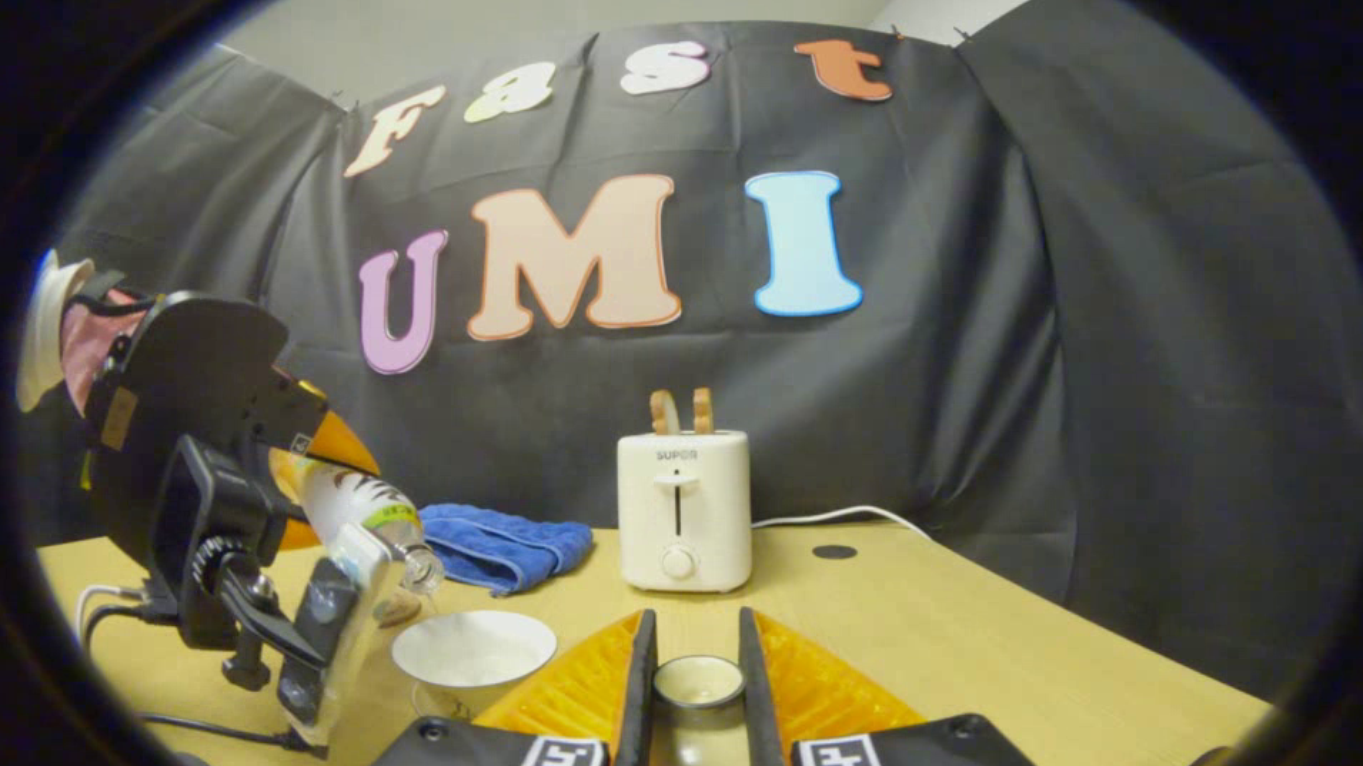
For the blue cloth versus the white teacup lid, closer to the camera is the white teacup lid.
The real-world width of the white toaster is close to 5.3 in.
